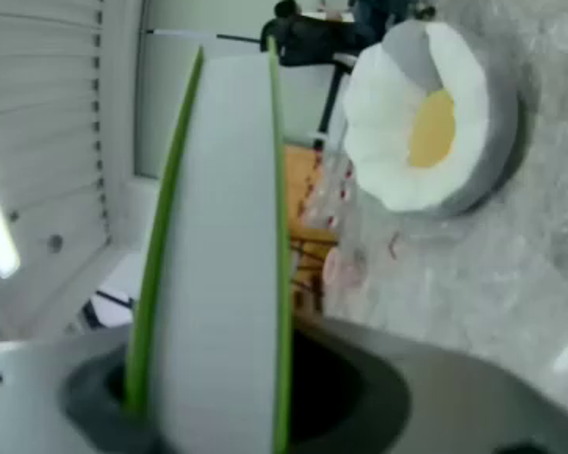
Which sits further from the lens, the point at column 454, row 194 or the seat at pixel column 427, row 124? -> the seat at pixel column 427, row 124
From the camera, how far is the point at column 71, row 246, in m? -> 2.06 meters
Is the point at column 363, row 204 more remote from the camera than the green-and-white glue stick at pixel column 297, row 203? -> not found
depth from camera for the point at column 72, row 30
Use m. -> 1.14 meters
